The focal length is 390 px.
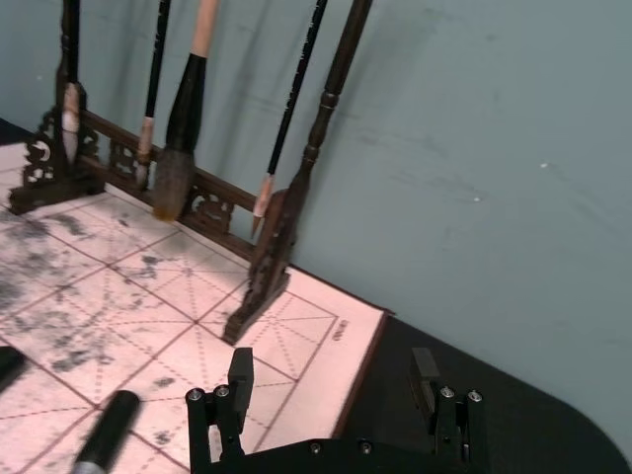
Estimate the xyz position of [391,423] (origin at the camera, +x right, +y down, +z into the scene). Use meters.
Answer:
(0.059, 0.141, 0.293)

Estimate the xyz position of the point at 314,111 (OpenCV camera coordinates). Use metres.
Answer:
(0.001, -0.126, 0.388)

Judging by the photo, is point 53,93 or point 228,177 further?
point 53,93

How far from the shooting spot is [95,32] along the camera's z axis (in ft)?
1.443

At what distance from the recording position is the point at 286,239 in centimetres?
31.4

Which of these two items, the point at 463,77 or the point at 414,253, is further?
the point at 414,253

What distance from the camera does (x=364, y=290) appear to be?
0.438 meters

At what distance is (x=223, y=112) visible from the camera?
0.421 m

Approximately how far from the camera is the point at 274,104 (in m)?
0.399

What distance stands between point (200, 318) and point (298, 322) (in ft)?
0.292

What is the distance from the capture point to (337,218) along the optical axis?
0.419m

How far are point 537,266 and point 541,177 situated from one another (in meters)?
0.086

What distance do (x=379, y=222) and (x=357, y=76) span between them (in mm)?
144

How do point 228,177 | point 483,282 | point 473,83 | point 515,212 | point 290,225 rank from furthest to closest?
point 228,177, point 483,282, point 515,212, point 473,83, point 290,225

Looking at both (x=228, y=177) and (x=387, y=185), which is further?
(x=228, y=177)

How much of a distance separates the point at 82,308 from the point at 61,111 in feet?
0.614

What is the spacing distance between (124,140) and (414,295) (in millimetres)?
325

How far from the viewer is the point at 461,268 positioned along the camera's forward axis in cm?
39.3

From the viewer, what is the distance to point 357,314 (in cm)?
39.9

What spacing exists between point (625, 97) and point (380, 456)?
34.5 cm

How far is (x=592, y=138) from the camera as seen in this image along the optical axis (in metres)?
0.318

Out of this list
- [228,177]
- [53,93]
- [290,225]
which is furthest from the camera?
[53,93]

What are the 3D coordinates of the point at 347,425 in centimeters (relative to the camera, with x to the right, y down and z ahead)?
(2.4, 13.6, 28.0)
